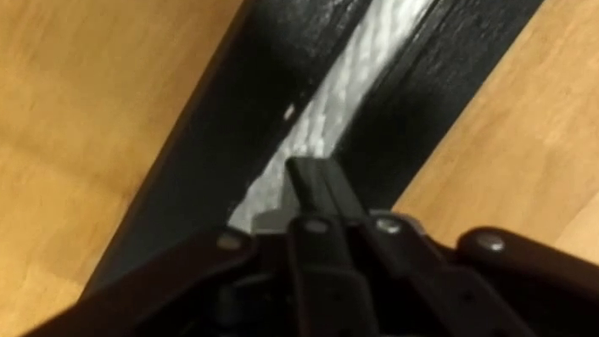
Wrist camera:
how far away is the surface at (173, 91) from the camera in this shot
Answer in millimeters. 220 millimeters.
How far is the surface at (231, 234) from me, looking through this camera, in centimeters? 12.1 centimeters.
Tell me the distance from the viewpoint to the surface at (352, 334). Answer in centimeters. 9.1 centimeters.
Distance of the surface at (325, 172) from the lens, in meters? 0.159 meters.
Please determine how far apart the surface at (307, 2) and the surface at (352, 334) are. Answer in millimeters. 94 millimeters.
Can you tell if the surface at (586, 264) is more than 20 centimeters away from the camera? No.
